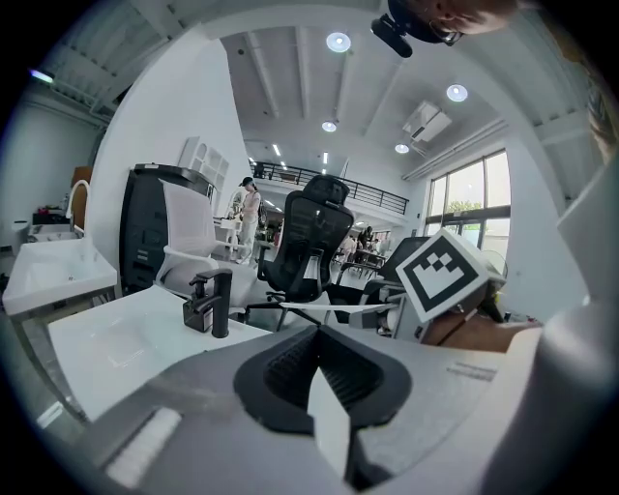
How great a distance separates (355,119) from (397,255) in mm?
6080

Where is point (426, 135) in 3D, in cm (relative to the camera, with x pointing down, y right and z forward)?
(-373.3, 367.4, 327.9)

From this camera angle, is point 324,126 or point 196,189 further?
point 324,126

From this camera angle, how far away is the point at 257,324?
1036 millimetres

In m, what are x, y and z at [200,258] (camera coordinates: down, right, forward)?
(0.034, -0.464, 0.518)

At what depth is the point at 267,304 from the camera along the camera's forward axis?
1.188 metres

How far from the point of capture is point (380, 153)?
199.27 inches

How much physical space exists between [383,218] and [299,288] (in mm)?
5760

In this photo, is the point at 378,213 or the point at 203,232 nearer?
the point at 203,232

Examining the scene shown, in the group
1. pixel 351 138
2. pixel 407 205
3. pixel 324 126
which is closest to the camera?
pixel 324 126

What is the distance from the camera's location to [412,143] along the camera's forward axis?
12.966 ft

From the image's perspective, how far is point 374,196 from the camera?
5.540m

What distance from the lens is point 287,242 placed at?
92.5cm

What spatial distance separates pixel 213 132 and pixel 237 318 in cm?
306.9

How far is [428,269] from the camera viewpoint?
110mm

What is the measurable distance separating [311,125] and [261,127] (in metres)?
2.103

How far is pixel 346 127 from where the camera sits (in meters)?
4.685
